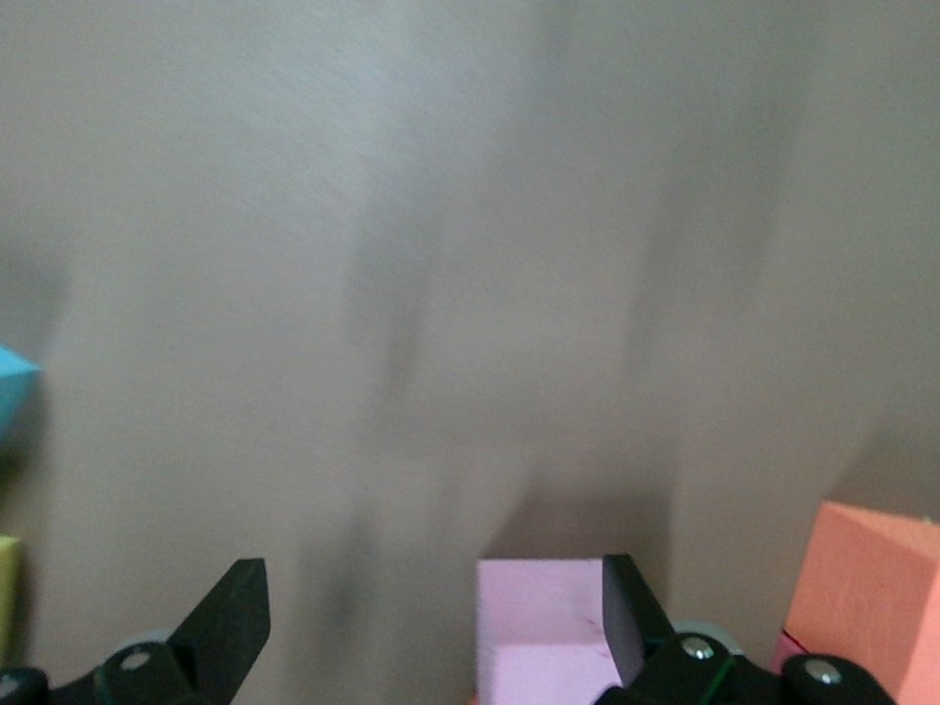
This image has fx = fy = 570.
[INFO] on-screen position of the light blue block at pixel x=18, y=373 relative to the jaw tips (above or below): above
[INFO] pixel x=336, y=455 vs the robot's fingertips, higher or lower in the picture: higher
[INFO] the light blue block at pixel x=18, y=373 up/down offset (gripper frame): 4.7 cm up
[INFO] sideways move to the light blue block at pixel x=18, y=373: 16.1 cm left
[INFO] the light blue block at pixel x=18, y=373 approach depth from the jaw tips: 5.6 cm
